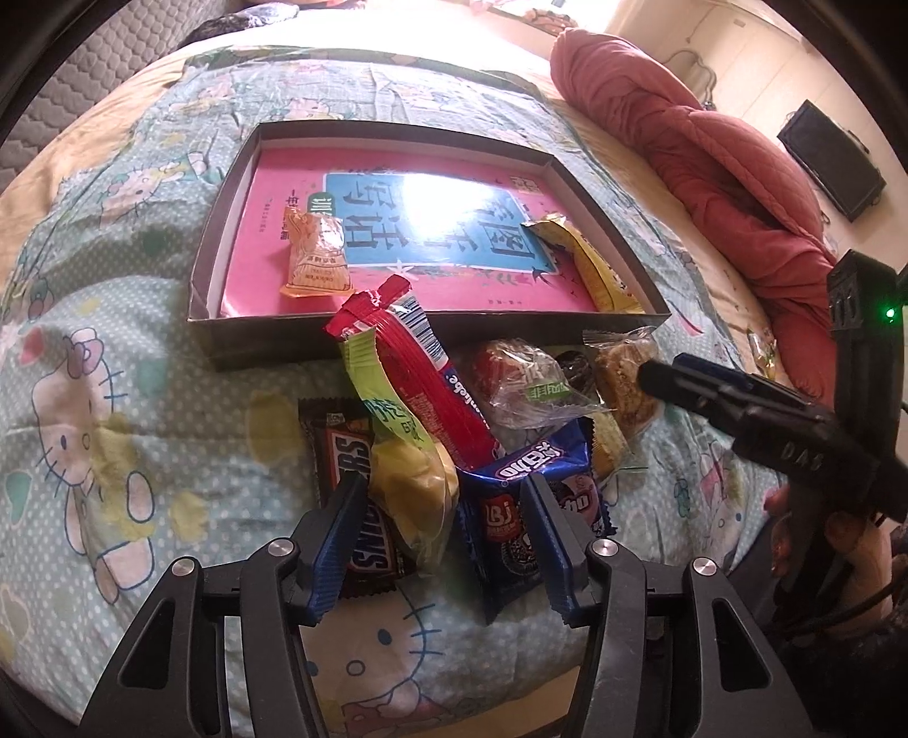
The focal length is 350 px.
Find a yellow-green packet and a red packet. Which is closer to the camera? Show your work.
Yellow-green packet: pixel (413, 483), depth: about 10.9 cm
Red packet: pixel (409, 363), depth: about 12.9 cm
Compare the depths: 10.9 < 12.9
Closer: yellow-green packet
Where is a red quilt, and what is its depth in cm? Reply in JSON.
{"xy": [709, 170], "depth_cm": 47.4}
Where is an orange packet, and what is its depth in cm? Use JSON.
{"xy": [315, 261], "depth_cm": 15.5}
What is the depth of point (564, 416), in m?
0.145
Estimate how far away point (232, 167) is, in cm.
16.5
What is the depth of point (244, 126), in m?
0.235
